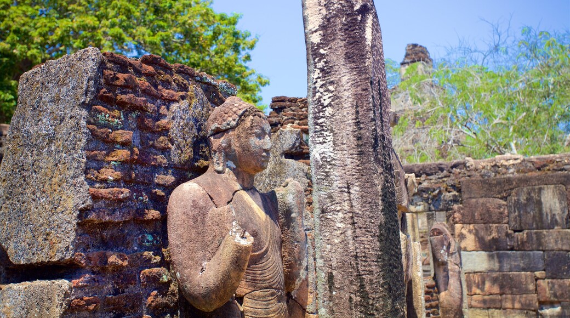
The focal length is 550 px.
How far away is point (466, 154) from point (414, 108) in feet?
9.23

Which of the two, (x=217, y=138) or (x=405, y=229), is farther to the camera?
(x=405, y=229)

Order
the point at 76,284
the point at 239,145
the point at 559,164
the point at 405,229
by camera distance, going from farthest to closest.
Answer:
the point at 559,164, the point at 405,229, the point at 239,145, the point at 76,284

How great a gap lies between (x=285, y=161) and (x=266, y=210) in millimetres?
2477

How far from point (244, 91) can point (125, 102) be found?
36.1ft

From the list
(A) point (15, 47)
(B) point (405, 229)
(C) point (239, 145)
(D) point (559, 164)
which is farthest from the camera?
(A) point (15, 47)

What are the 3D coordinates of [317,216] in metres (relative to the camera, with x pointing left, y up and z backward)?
(-0.14, -0.25, -2.43)

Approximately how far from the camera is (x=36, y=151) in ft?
10.8

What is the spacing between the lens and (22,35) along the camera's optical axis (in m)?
12.9

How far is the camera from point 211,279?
10.3 ft

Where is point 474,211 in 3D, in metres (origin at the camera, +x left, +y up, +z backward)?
(-3.30, -0.91, -9.62)

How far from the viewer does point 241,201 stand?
3598mm

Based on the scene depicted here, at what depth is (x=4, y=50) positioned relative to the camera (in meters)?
12.6

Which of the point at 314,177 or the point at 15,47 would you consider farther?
the point at 15,47

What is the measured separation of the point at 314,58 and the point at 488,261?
26.1 ft

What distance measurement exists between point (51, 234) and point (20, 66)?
1265 centimetres

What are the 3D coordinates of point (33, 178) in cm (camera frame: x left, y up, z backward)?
(148, -11, -324)

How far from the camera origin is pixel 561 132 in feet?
56.4

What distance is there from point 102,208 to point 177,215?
434 mm

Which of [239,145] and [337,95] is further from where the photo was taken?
[239,145]

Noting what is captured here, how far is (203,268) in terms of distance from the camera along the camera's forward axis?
3201 millimetres

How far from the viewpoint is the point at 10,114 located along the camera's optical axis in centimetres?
1305

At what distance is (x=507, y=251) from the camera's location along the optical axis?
9344 millimetres
